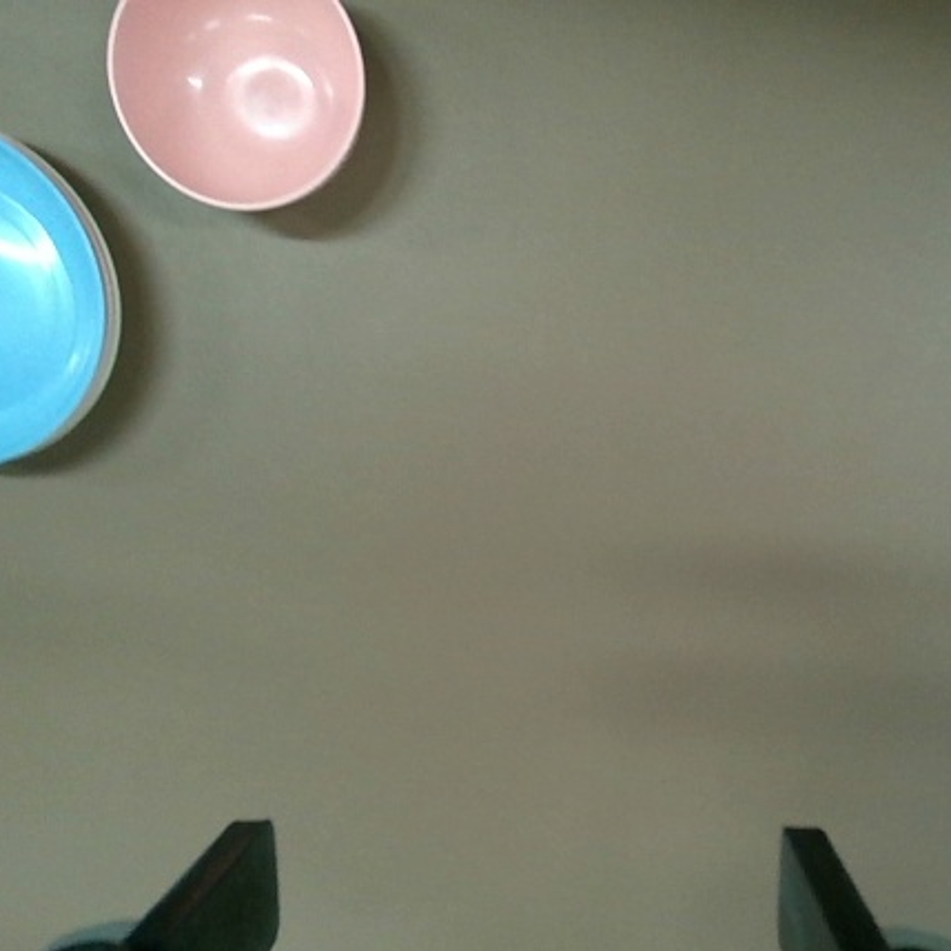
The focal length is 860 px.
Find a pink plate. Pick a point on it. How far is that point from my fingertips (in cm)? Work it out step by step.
Where the fingertips would meet: pixel (536, 847), depth ≈ 16.4 cm
Pink plate: pixel (240, 94), depth ≈ 49.8 cm
Ahead = object depth − fingertip depth = 49.8 − 16.4 = 33.4 cm
Right of the fingertips ≈ -19.6 cm
Down from the fingertips ≈ -31.8 cm
Total distance = √(ahead² + right² + down²) = √(33.4² + (-19.6)² + (-31.8)²) = 50.1 cm
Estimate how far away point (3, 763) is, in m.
0.590
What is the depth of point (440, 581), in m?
0.570
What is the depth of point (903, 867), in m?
0.623
